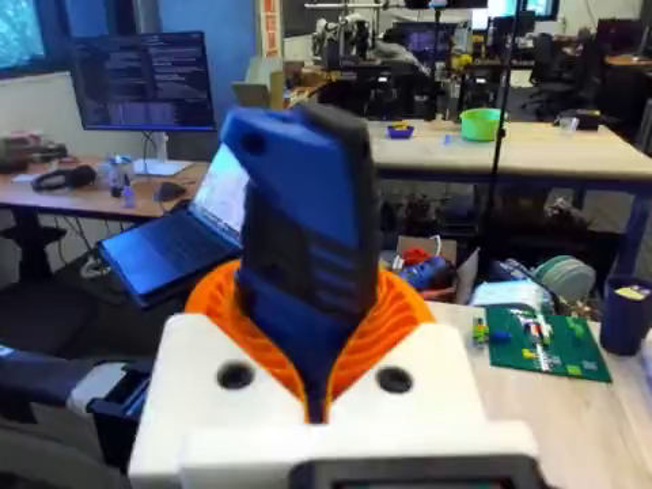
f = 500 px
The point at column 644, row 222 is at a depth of 2015 mm.
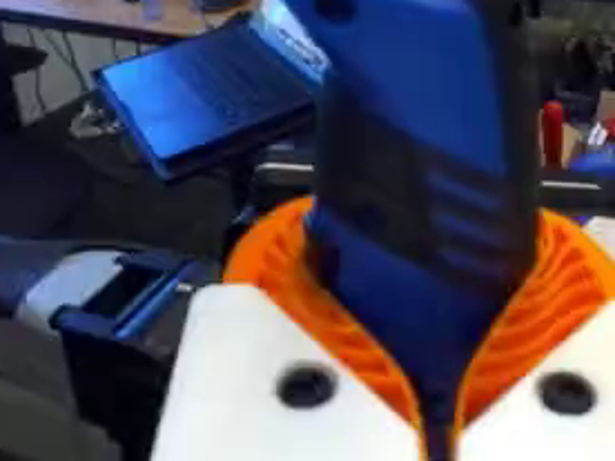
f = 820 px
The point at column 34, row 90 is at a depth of 2921 mm.
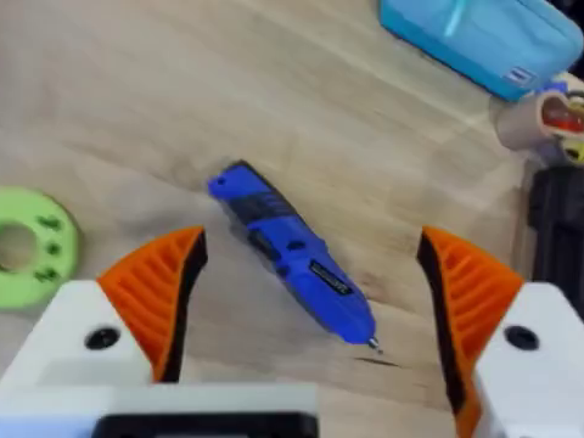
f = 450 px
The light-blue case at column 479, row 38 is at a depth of 452 mm.
